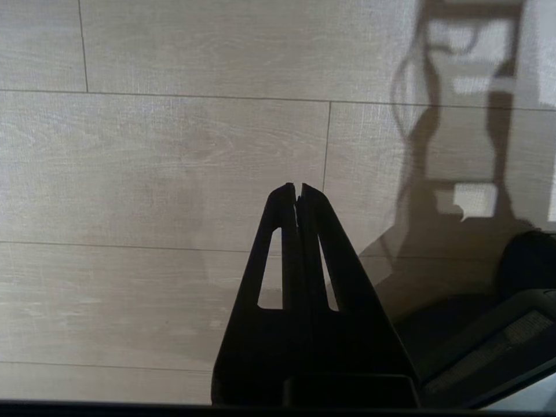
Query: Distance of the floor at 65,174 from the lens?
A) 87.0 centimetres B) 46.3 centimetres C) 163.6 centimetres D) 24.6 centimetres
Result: B
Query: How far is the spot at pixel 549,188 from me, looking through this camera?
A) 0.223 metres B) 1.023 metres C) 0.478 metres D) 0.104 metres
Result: C
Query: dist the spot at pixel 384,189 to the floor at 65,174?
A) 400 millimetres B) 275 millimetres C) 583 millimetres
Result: A
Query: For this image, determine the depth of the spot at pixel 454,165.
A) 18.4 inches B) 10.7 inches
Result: A
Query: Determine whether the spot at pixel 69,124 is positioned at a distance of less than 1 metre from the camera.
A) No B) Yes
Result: B
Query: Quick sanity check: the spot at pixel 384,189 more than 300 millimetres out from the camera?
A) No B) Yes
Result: B
